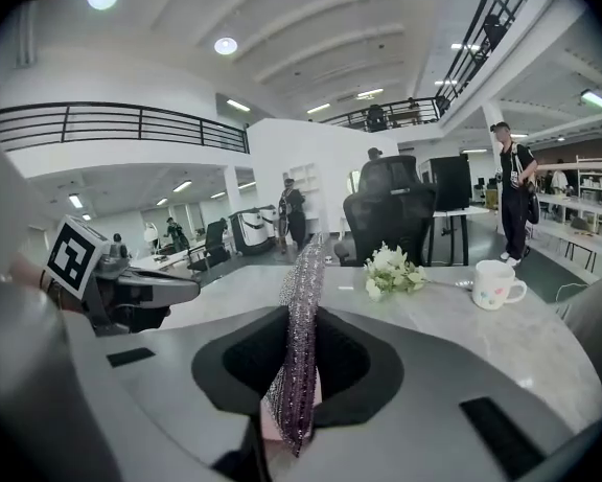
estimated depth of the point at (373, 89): 3.54 metres
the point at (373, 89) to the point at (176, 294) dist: 6.43 metres
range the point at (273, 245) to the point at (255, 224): 0.70 metres
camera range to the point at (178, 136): 2.49 metres
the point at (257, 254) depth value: 3.66 metres
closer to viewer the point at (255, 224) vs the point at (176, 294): The point at (176, 294)
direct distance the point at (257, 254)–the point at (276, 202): 1.49 metres
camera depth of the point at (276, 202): 4.14 metres
